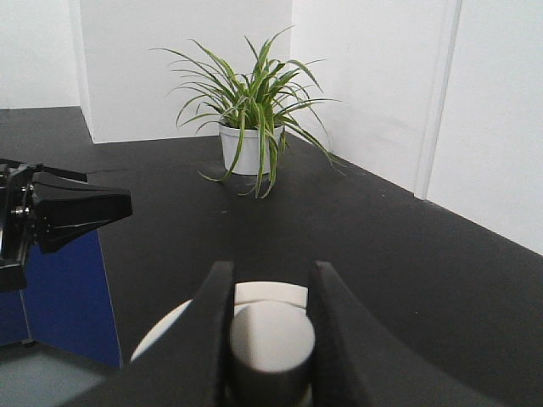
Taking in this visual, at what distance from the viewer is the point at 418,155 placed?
3.410 feet

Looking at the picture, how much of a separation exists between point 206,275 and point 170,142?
827mm

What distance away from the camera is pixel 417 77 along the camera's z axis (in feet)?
3.306

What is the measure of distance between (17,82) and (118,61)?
2.546ft

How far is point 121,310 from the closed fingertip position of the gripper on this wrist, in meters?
0.536

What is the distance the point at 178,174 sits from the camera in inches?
44.14

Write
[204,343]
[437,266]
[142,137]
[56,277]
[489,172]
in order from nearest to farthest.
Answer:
[204,343] < [437,266] < [489,172] < [56,277] < [142,137]

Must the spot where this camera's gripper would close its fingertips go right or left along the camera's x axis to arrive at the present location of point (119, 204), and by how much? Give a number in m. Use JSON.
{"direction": "left", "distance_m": 0.130}

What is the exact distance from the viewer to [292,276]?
2.258ft

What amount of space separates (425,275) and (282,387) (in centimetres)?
68.4

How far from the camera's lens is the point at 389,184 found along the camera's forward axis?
1121mm

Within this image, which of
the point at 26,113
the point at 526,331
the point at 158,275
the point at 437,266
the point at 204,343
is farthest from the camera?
the point at 26,113

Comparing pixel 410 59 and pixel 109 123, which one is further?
pixel 109 123

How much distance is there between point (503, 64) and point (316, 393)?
883 millimetres

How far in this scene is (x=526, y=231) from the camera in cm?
81.4

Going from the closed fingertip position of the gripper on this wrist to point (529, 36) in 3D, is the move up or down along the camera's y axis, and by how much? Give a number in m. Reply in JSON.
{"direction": "up", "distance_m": 0.307}

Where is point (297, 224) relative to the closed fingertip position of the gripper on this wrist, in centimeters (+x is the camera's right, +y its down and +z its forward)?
(5.5, 4.1, 75.2)

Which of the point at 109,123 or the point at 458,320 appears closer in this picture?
the point at 458,320

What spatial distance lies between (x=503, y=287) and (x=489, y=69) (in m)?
0.431

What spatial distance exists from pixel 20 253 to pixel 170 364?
0.273 meters

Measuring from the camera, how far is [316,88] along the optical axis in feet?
4.578

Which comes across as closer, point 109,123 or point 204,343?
point 204,343

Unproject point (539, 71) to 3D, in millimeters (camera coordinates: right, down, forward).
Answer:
(478, -212, 752)

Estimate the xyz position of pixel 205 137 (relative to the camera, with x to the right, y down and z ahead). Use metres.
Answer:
(-0.230, -0.186, 1.483)

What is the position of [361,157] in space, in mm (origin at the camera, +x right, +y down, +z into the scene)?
(268, -98, 1248)

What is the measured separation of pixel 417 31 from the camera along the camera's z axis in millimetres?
991

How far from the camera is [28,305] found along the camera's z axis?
1.390m
